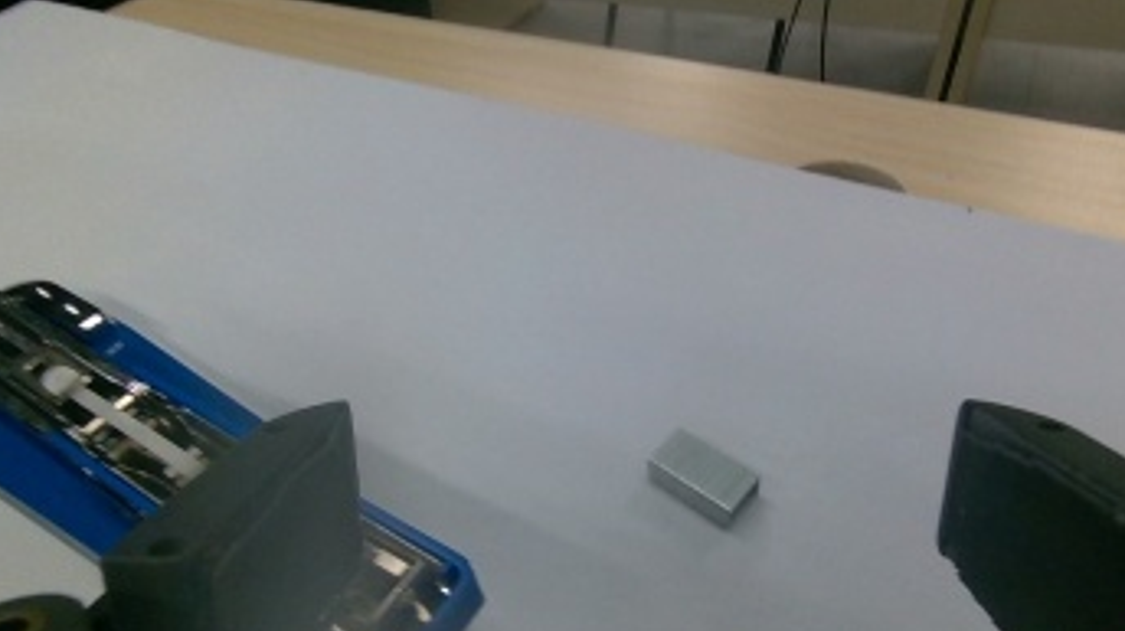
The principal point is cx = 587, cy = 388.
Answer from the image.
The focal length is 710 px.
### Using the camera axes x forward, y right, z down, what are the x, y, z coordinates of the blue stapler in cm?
17.5, -13.4, 0.2

